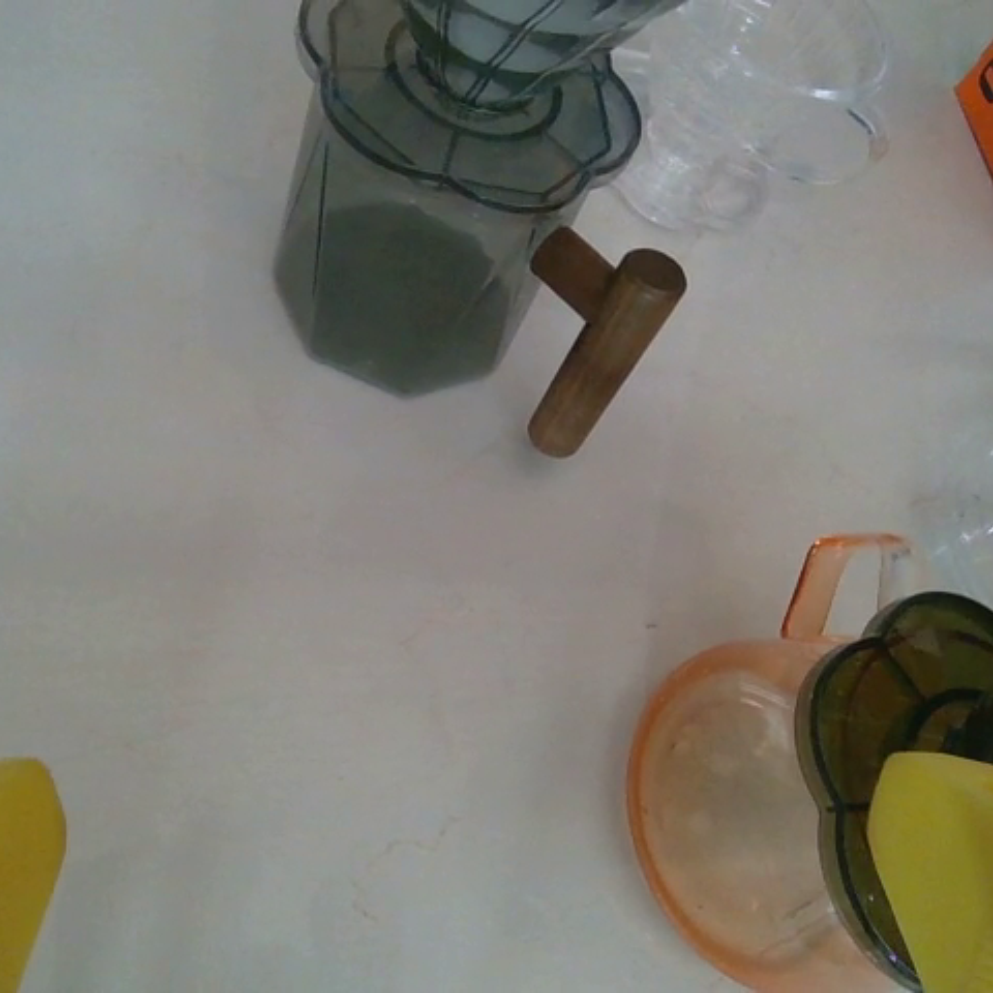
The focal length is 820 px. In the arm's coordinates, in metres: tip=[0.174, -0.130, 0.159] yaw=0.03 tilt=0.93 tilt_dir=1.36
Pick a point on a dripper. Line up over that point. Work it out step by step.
Dripper: pixel (948, 691)
Where the gripper would land: (303, 845)
Offset right in the picture ≈ 0.138 m
Offset up in the picture ≈ 0.030 m
Picture right, in the arm's axes = (cos(yaw), sin(yaw)) = (cos(0.03), sin(0.03)) = (1.000, 0.030)
Picture up, in the arm's axes = (-sin(yaw), cos(yaw)) = (-0.030, 1.000)
Move = offset right × picture right + offset up × picture up = 0.138 × (1.000, 0.030) + 0.030 × (-0.030, 1.000) = (0.137, 0.034) m
Target = tip + move = (0.174, -0.130) + (0.137, 0.034) = (0.311, -0.096) m
Distance to move = √(0.137² + 0.034²) = 0.141 m
Already lined up (within 0.02 m)? 0.141 ≥ 0.02, so no
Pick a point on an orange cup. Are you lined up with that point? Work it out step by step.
Orange cup: pixel (718, 797)
Where the gripper would land: (303, 845)
Offset right in the picture ≈ 0.130 m
Offset up in the picture ≈ 0.014 m
Picture right, in the arm's axes = (cos(yaw), sin(yaw)) = (cos(0.03), sin(0.03)) = (1.000, 0.030)
Picture up, in the arm's axes = (-sin(yaw), cos(yaw)) = (-0.030, 1.000)
Move = offset right × picture right + offset up × picture up = 0.130 × (1.000, 0.030) + 0.014 × (-0.030, 1.000) = (0.130, 0.018) m
Target = tip + move = (0.174, -0.130) + (0.130, 0.018) = (0.304, -0.112) m
Distance to move = √(0.130² + 0.018²) = 0.131 m
Lined up (within 0.02 m)? 0.131 ≥ 0.02, so no
